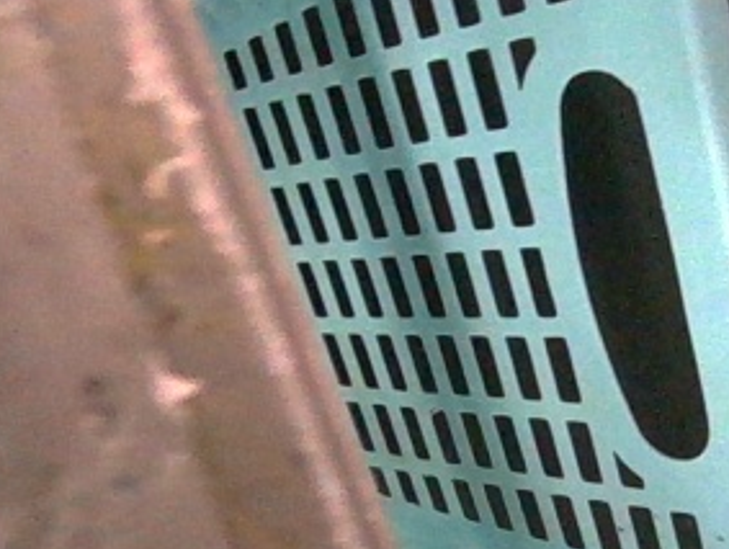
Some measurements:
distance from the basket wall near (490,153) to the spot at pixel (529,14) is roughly 4.1 cm
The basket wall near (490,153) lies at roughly 29.0 cm from the camera.
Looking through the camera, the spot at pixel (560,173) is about 27.4 cm away.
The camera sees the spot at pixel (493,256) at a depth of 30.3 cm.
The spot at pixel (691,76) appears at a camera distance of 23.4 cm.
